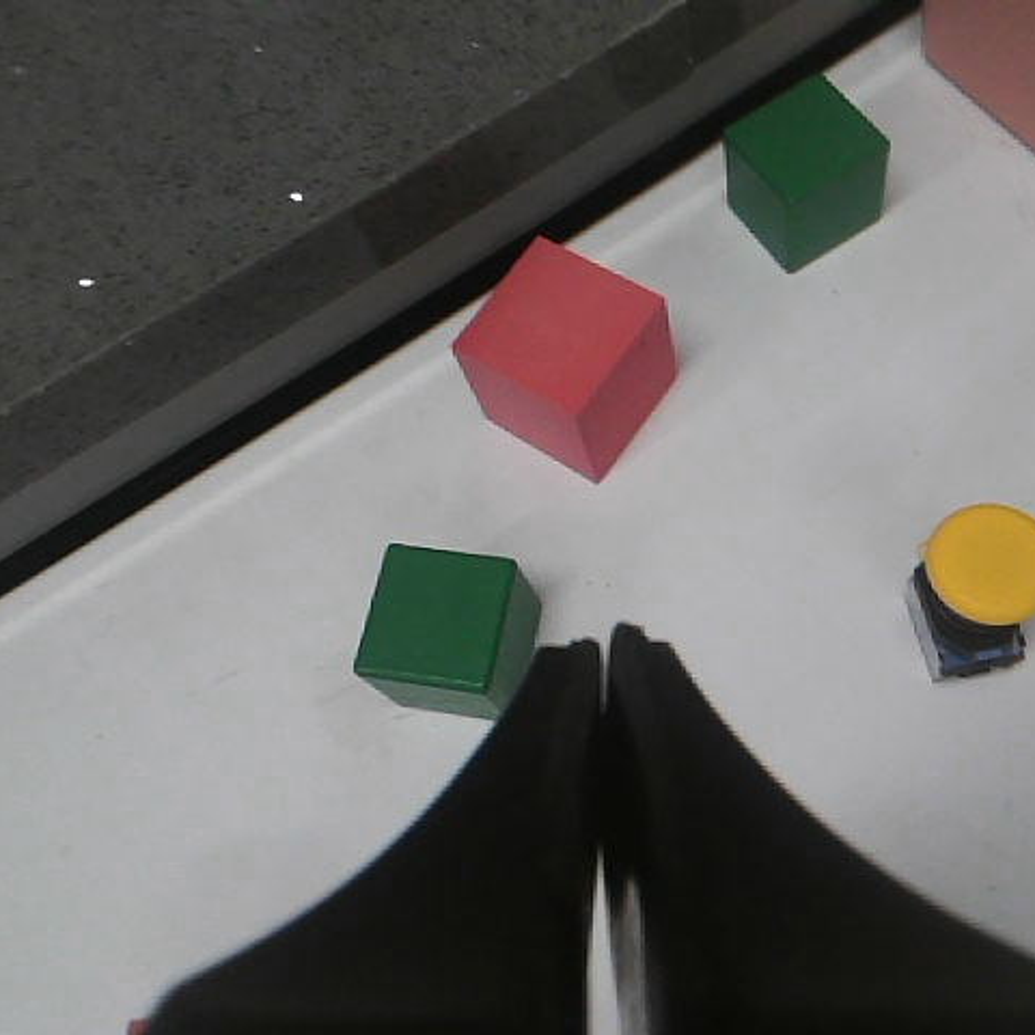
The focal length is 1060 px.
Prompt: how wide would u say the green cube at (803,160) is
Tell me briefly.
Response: The real-world width of the green cube at (803,160) is close to 6.7 cm.

